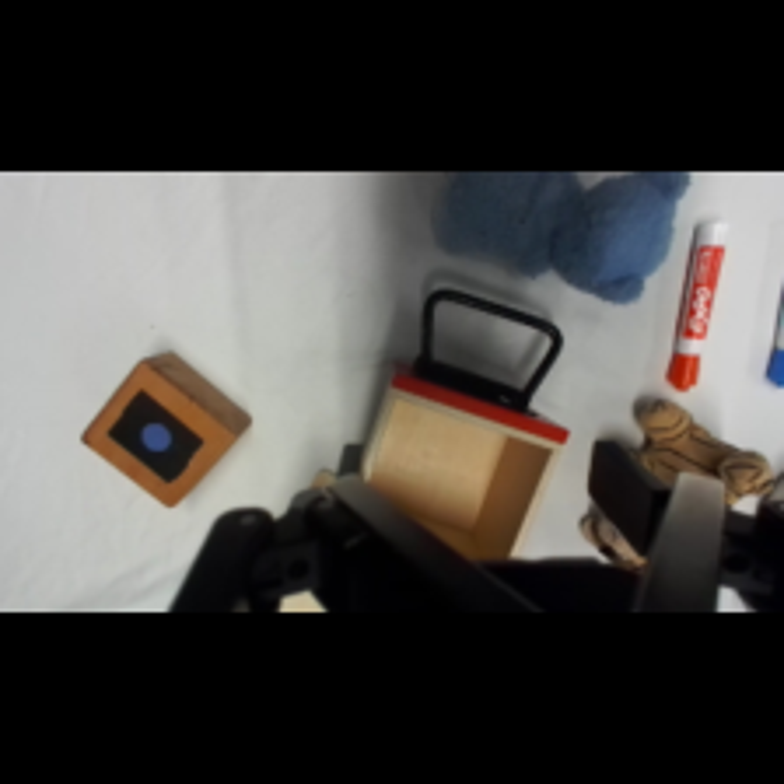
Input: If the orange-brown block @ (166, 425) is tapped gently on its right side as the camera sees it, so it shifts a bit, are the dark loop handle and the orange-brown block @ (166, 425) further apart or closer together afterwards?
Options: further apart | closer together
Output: further apart
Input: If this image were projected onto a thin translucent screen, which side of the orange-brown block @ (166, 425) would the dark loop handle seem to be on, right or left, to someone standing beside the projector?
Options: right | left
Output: right
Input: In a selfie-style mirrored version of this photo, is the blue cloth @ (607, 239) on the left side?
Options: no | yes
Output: yes
